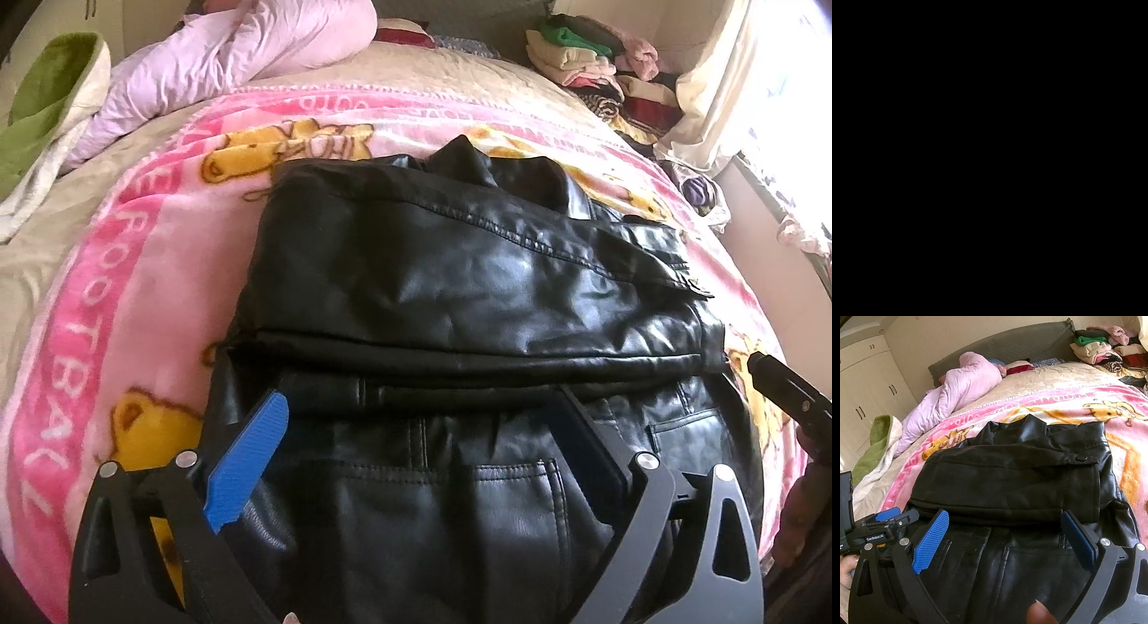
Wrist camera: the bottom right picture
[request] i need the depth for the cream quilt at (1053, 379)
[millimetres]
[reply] Roughly 732 mm from the viewpoint.
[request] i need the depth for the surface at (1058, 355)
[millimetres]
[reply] Roughly 1217 mm from the viewpoint.
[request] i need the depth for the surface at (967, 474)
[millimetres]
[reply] Roughly 279 mm from the viewpoint.
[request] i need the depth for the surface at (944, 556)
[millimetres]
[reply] Roughly 187 mm from the viewpoint.
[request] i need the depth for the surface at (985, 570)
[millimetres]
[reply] Roughly 154 mm from the viewpoint.
